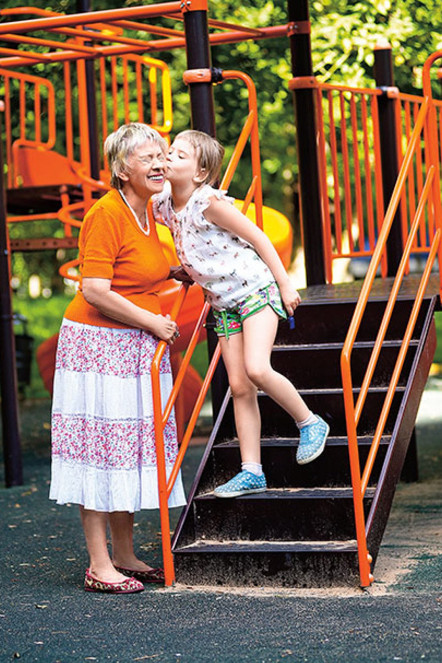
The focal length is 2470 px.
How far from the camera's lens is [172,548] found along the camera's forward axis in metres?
10.6

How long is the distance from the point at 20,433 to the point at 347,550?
573 inches

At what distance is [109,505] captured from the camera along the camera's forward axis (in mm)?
10217

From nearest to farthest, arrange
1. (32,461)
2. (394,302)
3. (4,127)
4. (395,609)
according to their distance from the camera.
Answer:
(395,609) < (394,302) < (32,461) < (4,127)

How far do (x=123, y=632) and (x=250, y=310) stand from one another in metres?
1.93

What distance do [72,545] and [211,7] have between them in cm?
1633

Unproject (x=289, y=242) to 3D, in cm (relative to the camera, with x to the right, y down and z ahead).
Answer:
(58, -75, 2092)

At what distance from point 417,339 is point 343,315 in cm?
69

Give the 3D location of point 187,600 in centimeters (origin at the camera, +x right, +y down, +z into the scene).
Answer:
(-13, 108, 990)

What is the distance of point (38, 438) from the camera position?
23.7 metres

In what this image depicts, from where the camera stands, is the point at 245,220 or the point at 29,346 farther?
the point at 29,346

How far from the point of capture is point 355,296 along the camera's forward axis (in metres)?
12.8

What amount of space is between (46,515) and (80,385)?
4.76 m

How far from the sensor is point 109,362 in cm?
1019

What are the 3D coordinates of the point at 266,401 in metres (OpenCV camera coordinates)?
(0.22, 0.33, 11.81)

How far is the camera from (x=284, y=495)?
1060cm

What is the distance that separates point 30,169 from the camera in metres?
22.4

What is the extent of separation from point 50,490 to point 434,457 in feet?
28.9

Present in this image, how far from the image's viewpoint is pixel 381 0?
2690cm

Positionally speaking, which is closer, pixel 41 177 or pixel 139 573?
pixel 139 573

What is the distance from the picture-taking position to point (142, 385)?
10.3 metres

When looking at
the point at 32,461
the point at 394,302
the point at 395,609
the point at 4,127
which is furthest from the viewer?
the point at 4,127

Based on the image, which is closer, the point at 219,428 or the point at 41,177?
the point at 219,428
